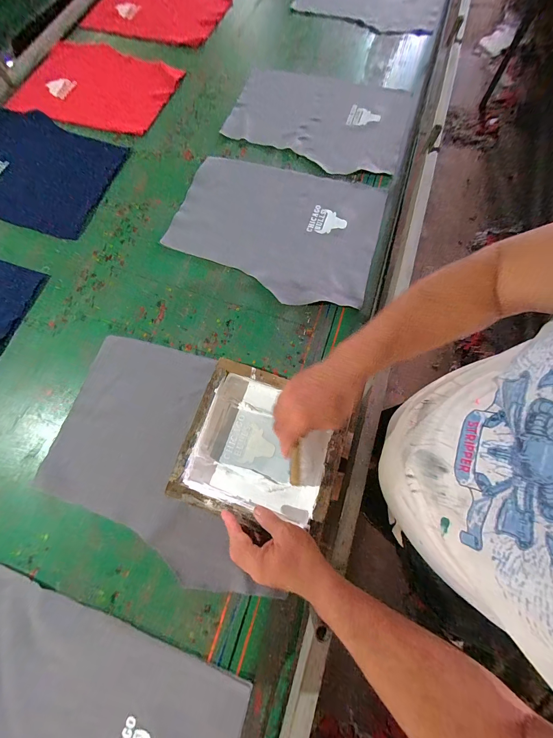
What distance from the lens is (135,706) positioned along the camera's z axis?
0.402m

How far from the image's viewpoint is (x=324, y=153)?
72.6 centimetres

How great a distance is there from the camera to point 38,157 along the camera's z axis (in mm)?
747

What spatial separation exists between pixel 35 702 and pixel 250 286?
75.6 centimetres

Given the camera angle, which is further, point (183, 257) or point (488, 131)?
point (488, 131)

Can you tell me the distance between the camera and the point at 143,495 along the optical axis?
48.8 cm

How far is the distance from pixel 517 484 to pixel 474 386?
0.117 meters

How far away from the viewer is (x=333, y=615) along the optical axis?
0.337 metres

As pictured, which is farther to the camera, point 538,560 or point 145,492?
point 145,492

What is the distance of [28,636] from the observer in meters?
0.432

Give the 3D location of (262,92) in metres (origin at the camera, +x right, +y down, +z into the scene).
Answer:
(-0.039, -0.766, 0.774)

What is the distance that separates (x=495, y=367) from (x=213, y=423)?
0.431 m

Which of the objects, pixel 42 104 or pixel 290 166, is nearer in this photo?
pixel 290 166

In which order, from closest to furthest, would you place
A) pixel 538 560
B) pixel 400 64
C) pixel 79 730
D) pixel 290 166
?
pixel 538 560 < pixel 79 730 < pixel 290 166 < pixel 400 64

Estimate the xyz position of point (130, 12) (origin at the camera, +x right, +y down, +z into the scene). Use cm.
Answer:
(-51.0, -124.4, 97.3)

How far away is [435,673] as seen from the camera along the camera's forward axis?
0.288m

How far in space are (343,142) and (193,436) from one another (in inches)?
32.80

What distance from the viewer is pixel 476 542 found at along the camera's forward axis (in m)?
0.266

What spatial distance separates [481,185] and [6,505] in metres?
2.660

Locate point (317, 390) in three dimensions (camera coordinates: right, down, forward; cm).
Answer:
(5.4, 2.8, 36.7)

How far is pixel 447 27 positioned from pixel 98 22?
1.317 meters

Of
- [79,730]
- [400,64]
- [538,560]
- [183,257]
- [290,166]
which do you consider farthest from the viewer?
[400,64]

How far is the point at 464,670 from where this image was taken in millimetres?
293
